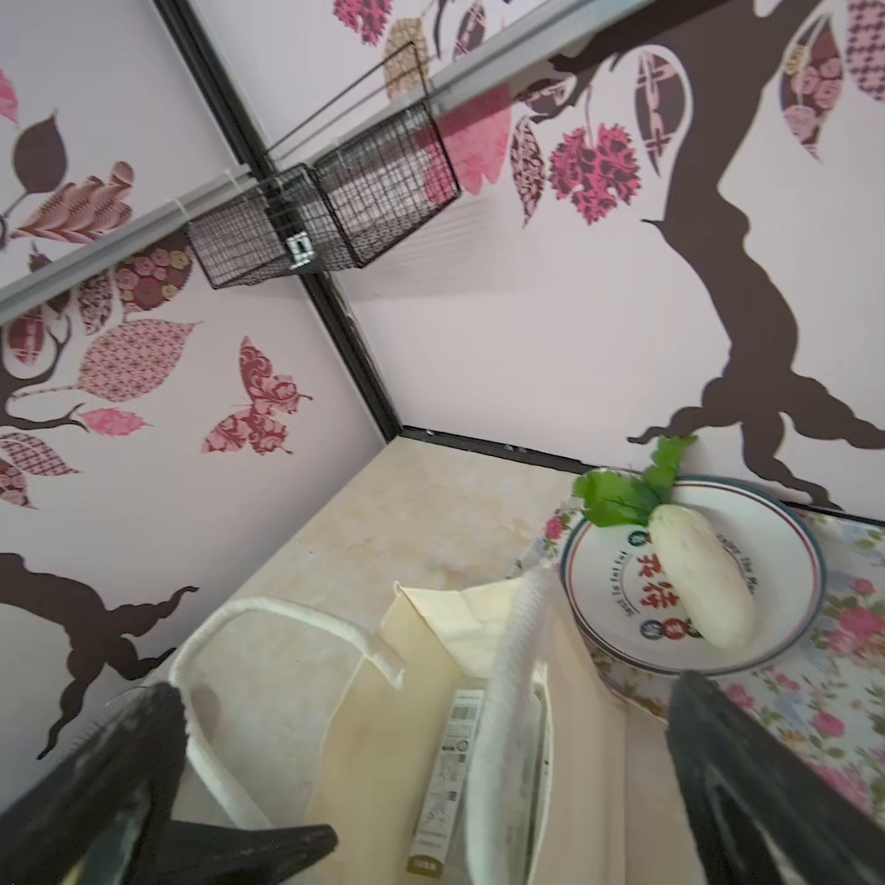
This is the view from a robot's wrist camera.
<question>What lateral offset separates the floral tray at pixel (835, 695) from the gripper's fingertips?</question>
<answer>Right: 0.268 m.</answer>
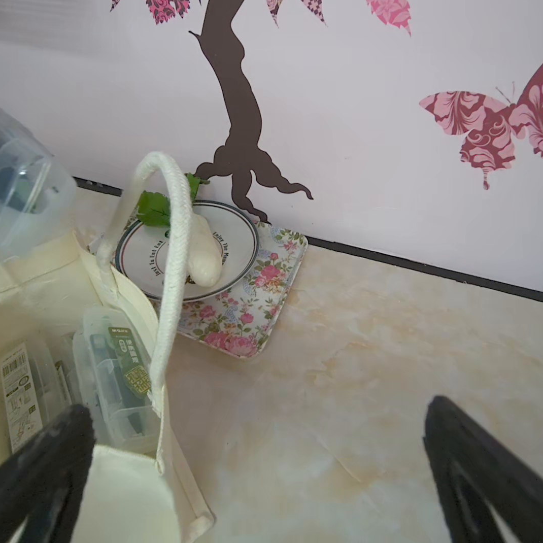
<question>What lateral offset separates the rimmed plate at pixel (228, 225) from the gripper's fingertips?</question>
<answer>Left: 0.051 m.</answer>
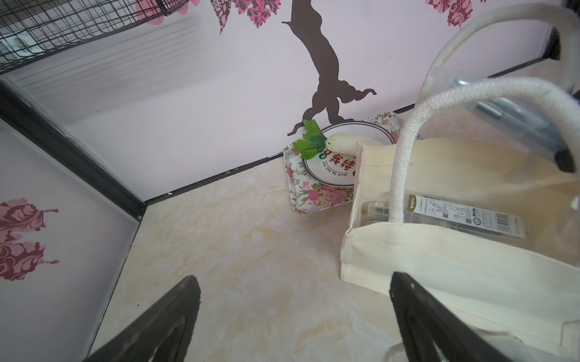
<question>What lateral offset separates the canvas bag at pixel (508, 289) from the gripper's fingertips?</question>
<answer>Right: 0.191 m.</answer>
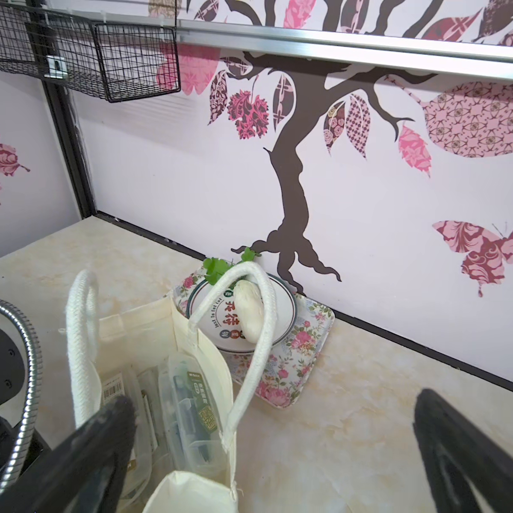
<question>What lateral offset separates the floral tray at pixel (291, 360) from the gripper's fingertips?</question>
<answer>Right: 0.025 m.</answer>
